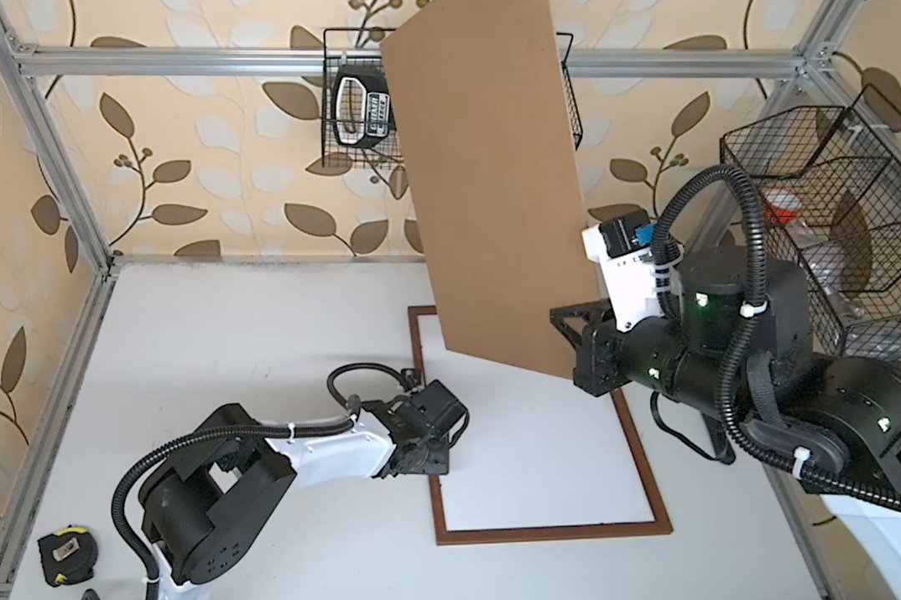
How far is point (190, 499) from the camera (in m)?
0.522
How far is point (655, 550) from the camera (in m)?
0.890
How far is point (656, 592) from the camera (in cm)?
88.4
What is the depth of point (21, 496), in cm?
97.1
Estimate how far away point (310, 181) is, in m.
1.116
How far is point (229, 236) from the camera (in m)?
1.230
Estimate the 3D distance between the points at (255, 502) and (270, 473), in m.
0.025
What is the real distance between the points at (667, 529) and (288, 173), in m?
0.829
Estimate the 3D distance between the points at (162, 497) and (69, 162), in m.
0.792
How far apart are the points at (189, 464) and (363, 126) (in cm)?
56.3
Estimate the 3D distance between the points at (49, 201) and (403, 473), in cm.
81.3
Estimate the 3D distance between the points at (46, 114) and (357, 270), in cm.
59.9
